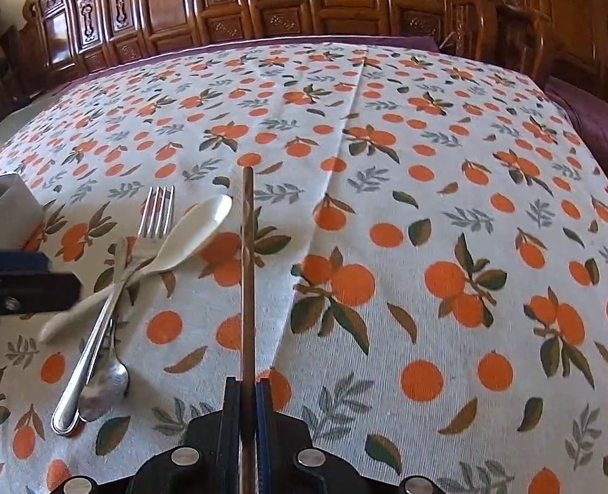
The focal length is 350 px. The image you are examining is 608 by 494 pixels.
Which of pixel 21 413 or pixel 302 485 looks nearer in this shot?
pixel 302 485

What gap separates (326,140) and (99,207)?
0.207m

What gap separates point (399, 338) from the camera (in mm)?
163

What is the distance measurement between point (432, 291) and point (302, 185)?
0.121m

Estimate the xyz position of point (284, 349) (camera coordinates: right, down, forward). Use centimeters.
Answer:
(-0.9, 5.0, 16.2)

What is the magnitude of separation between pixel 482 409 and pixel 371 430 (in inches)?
2.21

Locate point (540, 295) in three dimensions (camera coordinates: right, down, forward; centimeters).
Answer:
(14.6, 2.2, 17.3)

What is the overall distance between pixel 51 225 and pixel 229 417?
281 millimetres

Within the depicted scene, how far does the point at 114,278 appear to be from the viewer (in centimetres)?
20.2

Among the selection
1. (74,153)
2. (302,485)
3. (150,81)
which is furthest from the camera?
(150,81)

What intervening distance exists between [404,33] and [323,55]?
0.727 meters

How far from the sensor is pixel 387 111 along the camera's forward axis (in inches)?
13.04

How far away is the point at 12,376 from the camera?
153 millimetres

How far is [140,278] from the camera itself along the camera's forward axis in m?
0.199

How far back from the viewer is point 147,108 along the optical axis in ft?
1.360

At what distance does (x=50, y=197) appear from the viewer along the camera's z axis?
0.296 metres

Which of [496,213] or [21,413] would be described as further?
[496,213]

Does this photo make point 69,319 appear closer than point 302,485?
No

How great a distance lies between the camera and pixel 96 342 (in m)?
0.168

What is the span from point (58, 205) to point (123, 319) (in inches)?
7.54

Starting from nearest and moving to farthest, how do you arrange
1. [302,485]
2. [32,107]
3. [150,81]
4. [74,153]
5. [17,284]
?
[302,485]
[17,284]
[74,153]
[150,81]
[32,107]

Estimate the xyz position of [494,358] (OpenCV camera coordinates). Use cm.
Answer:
(9.9, 5.1, 15.0)

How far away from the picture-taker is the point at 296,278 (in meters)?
0.191
